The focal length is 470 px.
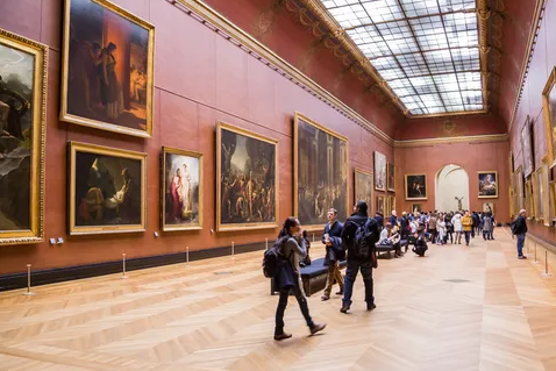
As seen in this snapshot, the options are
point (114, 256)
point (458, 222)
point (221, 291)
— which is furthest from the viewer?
point (458, 222)

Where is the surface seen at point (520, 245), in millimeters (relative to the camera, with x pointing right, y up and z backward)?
(7388, -1839, -13764)

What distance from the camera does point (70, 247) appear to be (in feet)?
32.6

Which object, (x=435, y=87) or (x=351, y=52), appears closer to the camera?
(x=351, y=52)

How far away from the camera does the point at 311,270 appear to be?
28.5 ft

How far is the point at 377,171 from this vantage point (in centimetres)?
3144

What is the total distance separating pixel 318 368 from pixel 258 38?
49.1ft

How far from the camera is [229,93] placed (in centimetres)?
1564

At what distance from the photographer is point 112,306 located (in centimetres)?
746

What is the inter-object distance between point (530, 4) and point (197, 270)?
12327 millimetres

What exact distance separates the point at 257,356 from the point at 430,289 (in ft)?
16.5

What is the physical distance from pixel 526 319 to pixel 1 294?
8.41 meters

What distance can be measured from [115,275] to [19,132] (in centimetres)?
372

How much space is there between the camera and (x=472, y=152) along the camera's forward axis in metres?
35.3

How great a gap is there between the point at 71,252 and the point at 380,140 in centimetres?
2659

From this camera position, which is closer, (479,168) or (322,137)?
(322,137)

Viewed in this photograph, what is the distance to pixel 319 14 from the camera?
62.7ft

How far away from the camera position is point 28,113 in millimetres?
9119

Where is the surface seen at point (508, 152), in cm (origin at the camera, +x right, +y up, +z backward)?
(1669, 236, -3294)

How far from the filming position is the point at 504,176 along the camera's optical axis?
112 ft

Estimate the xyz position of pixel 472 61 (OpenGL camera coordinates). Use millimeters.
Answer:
(10524, 6717, -24890)

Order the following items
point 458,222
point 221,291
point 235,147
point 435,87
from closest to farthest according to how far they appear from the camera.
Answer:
point 221,291 < point 235,147 < point 458,222 < point 435,87

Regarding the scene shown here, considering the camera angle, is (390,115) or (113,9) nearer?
(113,9)
